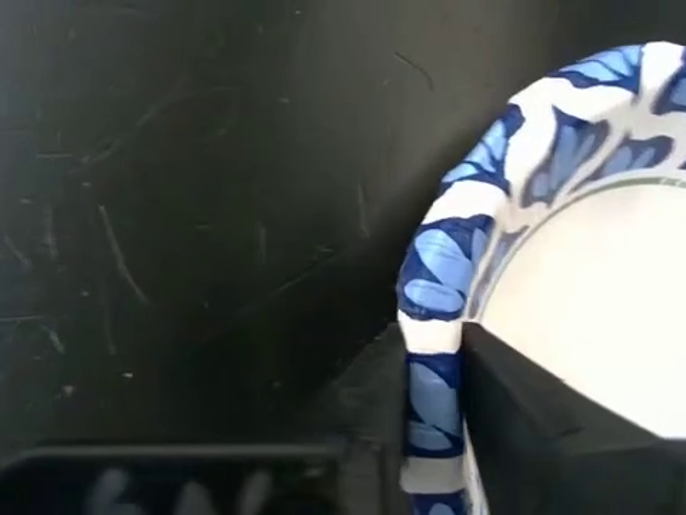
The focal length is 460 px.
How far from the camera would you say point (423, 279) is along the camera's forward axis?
0.287 ft

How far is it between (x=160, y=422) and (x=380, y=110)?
108 mm

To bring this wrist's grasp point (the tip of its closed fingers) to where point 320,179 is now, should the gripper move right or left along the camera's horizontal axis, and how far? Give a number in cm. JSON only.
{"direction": "left", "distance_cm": 2.8}

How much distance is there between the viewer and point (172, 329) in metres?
0.134

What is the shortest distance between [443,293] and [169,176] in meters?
0.087

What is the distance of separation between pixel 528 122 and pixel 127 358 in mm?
120

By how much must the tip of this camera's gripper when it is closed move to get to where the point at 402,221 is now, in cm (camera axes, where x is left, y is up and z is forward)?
(0.4, 3.1, 2.9)

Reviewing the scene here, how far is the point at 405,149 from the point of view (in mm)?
136

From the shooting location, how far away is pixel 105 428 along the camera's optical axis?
134 mm

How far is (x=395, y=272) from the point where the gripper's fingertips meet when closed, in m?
0.032

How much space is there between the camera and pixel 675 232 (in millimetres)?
120

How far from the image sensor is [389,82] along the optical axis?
13.6 cm

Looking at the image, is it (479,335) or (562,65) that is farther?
(562,65)

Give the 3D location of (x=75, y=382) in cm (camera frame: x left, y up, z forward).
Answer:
(7.3, -3.4, 13.4)

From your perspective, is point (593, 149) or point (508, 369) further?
point (593, 149)

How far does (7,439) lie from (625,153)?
18.1 centimetres

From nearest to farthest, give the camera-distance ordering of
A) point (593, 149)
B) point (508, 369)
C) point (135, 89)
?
1. point (508, 369)
2. point (593, 149)
3. point (135, 89)

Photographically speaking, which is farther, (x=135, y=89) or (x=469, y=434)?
(x=135, y=89)

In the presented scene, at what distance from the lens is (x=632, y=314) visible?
0.395 feet

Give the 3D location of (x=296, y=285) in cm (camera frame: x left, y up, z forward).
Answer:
(1.3, -0.8, 13.5)

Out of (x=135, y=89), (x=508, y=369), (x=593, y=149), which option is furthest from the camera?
(x=135, y=89)

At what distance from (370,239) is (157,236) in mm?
59

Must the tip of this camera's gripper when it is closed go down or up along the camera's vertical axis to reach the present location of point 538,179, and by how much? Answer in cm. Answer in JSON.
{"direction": "up", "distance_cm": 3.7}

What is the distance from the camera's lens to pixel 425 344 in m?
0.085

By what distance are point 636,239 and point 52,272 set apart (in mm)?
161

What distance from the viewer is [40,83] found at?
0.135 m

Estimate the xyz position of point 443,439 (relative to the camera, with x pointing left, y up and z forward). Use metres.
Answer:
(-0.019, -0.034, 0.083)
